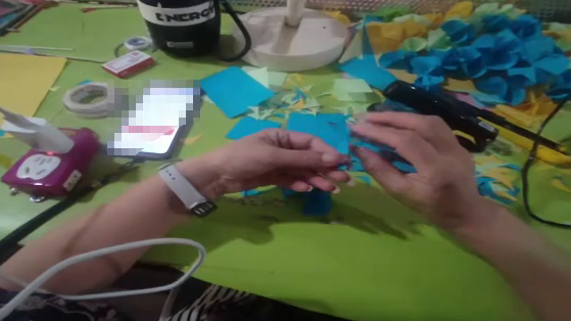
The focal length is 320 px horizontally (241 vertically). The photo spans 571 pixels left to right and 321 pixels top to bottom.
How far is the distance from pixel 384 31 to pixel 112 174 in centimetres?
51.0

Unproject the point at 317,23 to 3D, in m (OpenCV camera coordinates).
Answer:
(0.052, -0.300, 0.524)

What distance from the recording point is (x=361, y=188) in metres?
0.360

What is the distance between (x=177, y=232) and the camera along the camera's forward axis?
0.310m

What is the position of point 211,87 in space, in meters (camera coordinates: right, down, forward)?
(-0.107, -0.139, 0.450)

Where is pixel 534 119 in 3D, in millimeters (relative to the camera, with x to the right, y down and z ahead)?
(330, -73, 453)

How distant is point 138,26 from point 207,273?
0.568 m

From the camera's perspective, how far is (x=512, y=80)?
449 mm

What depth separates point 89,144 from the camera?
1.143 feet

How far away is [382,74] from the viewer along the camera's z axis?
1.617 feet

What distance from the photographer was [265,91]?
43.4 centimetres

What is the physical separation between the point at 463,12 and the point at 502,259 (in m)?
0.519

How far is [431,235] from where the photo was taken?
330 mm

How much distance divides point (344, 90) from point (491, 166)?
0.733ft

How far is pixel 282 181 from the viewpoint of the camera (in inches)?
12.03

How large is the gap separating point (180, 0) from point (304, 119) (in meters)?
0.275

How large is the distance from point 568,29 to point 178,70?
58.6 cm

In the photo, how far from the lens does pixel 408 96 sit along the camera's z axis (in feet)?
1.317
